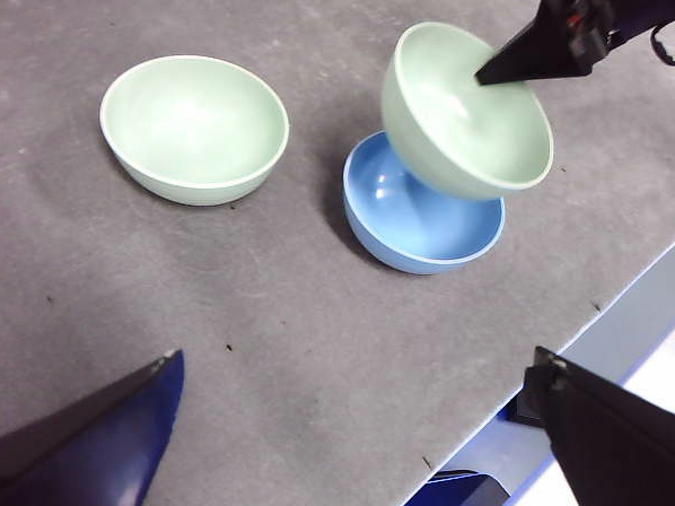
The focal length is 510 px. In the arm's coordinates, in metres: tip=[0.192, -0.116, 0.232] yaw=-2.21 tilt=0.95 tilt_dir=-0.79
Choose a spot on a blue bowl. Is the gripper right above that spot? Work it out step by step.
Blue bowl: pixel (424, 223)
Where the gripper would land: (284, 504)
Gap right in the picture ≈ 0.106 m
Gap up in the picture ≈ 0.227 m
Picture right, in the arm's axes = (cos(yaw), sin(yaw)) = (cos(-2.21), sin(-2.21)) = (-0.597, -0.803)
Picture up, in the arm's axes = (-sin(yaw), cos(yaw)) = (0.803, -0.597)
Move = gap right · picture right + gap up · picture up = 0.106 · (-0.597, -0.803) + 0.227 · (0.803, -0.597) = (0.119, -0.221) m
Target = tip + move = (0.192, -0.116) + (0.119, -0.221) = (0.311, -0.337) m
Length of the move = √(0.119² + (-0.221)²) = 0.251 m
Lined up (within 0.02 m)? 0.251 ≥ 0.02, so no
